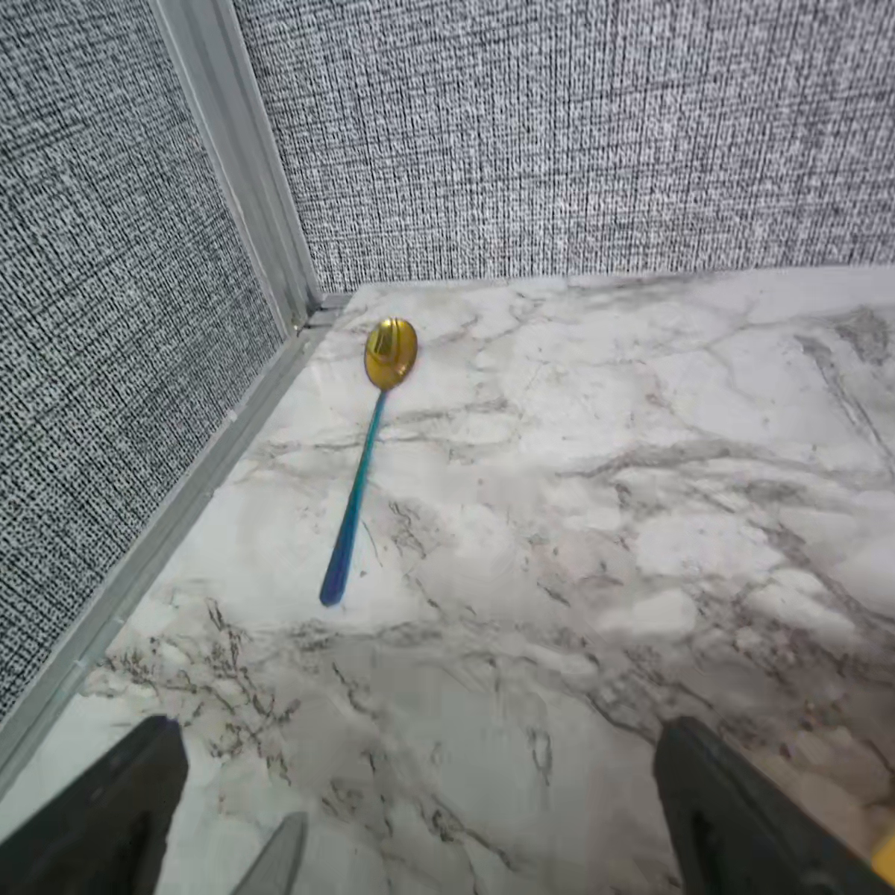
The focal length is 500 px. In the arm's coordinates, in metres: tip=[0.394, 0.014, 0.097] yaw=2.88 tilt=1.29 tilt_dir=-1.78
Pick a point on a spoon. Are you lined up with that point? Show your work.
Spoon: pixel (358, 480)
Spot straight below the gripper: (454, 850)
Gap right in the picture ~ -0.041 m
Gap up in the picture ~ 0.152 m
Picture right, in the arm's axes = (cos(yaw), sin(yaw)) = (cos(2.88), sin(2.88)) = (-0.966, 0.259)
Picture up, in the arm's axes = (-sin(yaw), cos(yaw)) = (-0.259, -0.966)
Move = gap right * picture right + gap up * picture up = -0.041 * (-0.966, 0.259) + 0.152 * (-0.259, -0.966) = (0.000, -0.157) m
Target = tip + move = (0.394, 0.014) + (0.000, -0.157) = (0.394, -0.143) m
Length of the move = sqrt(0.000**2 + (-0.157)**2) = 0.157 m
Lined up (within 0.02 m)? 0.157 >= 0.02, so no
